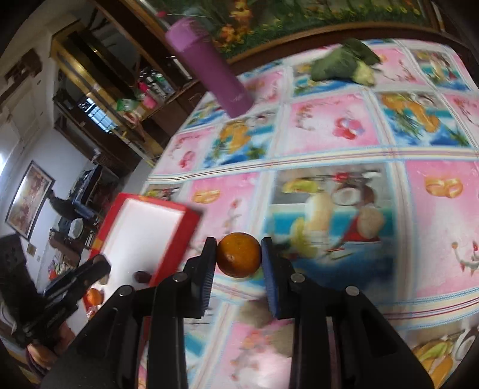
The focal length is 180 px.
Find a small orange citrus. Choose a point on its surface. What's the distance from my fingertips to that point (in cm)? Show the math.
Where the fingertips would meet: pixel (238, 248), depth ≈ 12.9 cm
Small orange citrus: pixel (239, 259), depth ≈ 11.1 cm
Forward = object depth − fingertip depth = 11.1 − 12.9 = -1.8 cm
Right of the fingertips ≈ 0.0 cm
Down from the fingertips ≈ 0.2 cm
Total distance = √(forward² + right² + down²) = √((-1.8)² + 0.0² + 0.2²) = 1.8 cm
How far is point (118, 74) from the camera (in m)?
1.411
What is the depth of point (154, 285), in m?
0.176
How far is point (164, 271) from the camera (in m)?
0.188
